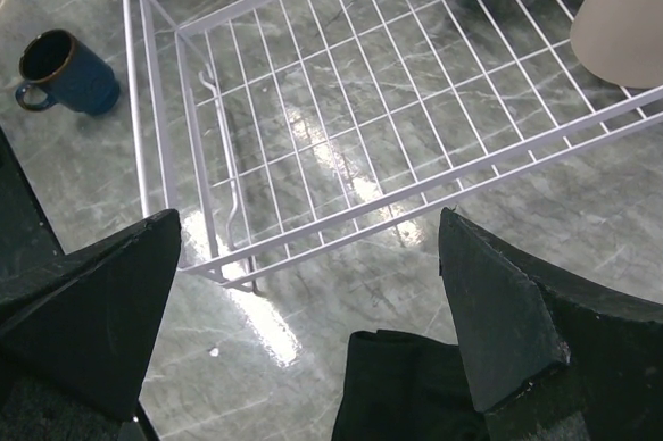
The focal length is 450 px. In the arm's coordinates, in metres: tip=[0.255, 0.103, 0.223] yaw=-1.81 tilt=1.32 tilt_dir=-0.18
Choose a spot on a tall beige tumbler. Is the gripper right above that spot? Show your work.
Tall beige tumbler: pixel (626, 23)
Going straight down, the gripper lands at: (391, 305)
Offset right in the image: about 0.167 m
Offset up in the image: about 0.149 m
Image right, in the arm's axes = (cos(yaw), sin(yaw)) = (cos(-1.81), sin(-1.81)) = (-0.237, -0.972)
Image up, in the arm's axes = (-sin(yaw), cos(yaw)) = (0.972, -0.237)
Move = offset right * image right + offset up * image up = 0.167 * (-0.237, -0.972) + 0.149 * (0.972, -0.237) = (0.105, -0.198) m
New position = tip + move = (0.255, 0.103) + (0.105, -0.198) = (0.360, -0.095) m
Distance to move = sqrt(0.105^2 + (-0.198)^2) = 0.224 m
Lined up (within 0.02 m)? 0.224 >= 0.02, so no
